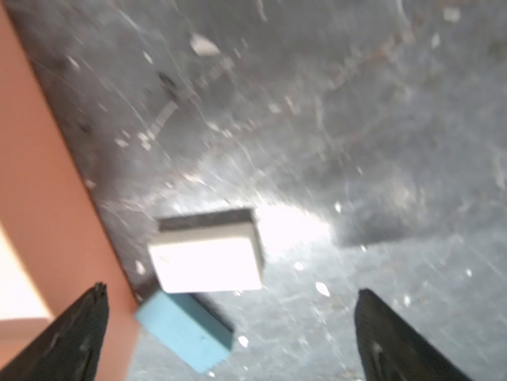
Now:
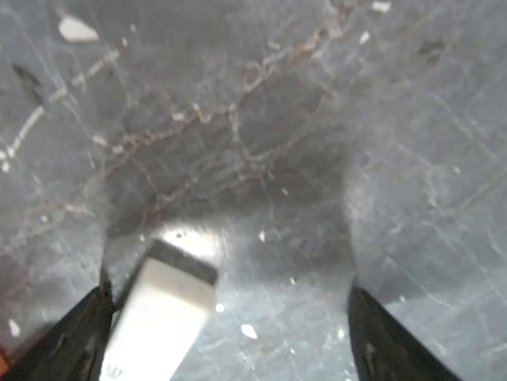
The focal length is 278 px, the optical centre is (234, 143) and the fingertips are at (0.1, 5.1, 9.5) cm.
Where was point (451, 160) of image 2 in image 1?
out of view
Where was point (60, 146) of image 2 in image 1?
[185, 131]
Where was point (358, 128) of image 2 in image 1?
[428, 118]
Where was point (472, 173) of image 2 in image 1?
out of view
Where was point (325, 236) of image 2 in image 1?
[395, 210]
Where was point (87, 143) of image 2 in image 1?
[205, 129]
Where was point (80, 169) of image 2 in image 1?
[198, 148]
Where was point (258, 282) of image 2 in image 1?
[332, 247]
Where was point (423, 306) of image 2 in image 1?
[491, 282]
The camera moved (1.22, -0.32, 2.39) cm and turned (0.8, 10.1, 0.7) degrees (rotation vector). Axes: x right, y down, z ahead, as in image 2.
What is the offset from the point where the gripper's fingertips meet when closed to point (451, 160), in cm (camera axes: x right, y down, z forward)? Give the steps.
Same point in image 1: out of view, so can't triangulate
Estimated depth ≈ 8.2 cm
Right of the camera = (x - centre x) · depth / focal length = (451 - 234) · 8.2 / 278 = 6.4 cm
Down from the camera = (y - centre y) · depth / focal length = (160 - 143) · 8.2 / 278 = 0.5 cm
From the fingertips = (right, down, depth) - fingertips = (6.4, 0.5, 8.2) - (0.1, 5.1, 9.5) = (6.3, -4.6, -1.3) cm
Between the fingers? no
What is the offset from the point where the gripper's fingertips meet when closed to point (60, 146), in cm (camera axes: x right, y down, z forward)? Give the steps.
Same point in image 1: (185, 131)
Lens distortion: small
Without the rotation = (185, 131) rotated by (-0.8, -10.1, -0.7) degrees = (132, 135)
Disparity in x = 132 - 60 = 72 px
Pixels from centre = 132 - 234 = -102 px
Depth = (focal length · move right - pixels from centre · move ahead) / disparity = (278 · 1.22 - (-102) · 2.39) / 72 = (339.16 - (-243.78)) / 72 = 582.94 / 72 = 8.1 cm
Right of the camera = (x - centre x) · depth / focal length = (60 - 234) · 8.1 / 278 = -5.1 cm
Down from the camera = (y - centre y) · depth / focal length = (146 - 143) · 8.1 / 278 = 0.1 cm
From the fingertips = (right, down, depth) - fingertips = (-5.1, 0.1, 8.1) - (0.1, 5.1, 9.5) = (-5.2, -5.0, -1.4) cm
Between the fingers? no
